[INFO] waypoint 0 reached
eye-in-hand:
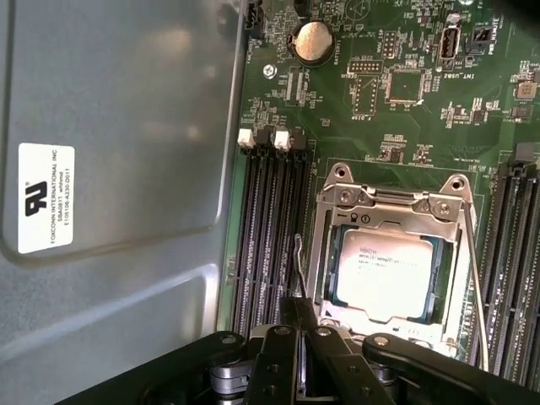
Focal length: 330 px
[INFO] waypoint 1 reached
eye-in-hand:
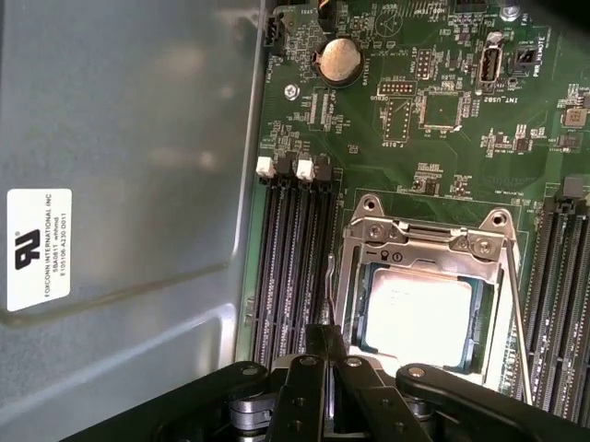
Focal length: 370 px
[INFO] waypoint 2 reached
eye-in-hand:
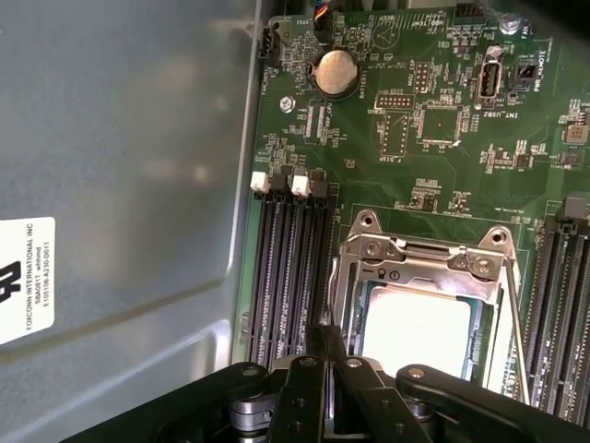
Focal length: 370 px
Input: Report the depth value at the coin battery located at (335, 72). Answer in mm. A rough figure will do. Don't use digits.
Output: One hundred sixty-five millimetres.
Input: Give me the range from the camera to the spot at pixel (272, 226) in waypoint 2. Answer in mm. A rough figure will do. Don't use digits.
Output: One hundred eighty-two millimetres.
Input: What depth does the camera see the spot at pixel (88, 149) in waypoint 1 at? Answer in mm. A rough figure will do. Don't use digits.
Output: One hundred two millimetres.
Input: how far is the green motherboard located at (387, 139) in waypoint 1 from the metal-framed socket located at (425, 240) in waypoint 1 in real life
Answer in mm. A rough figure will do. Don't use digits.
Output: Fifty millimetres.
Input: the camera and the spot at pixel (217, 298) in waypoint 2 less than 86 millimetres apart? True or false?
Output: False.
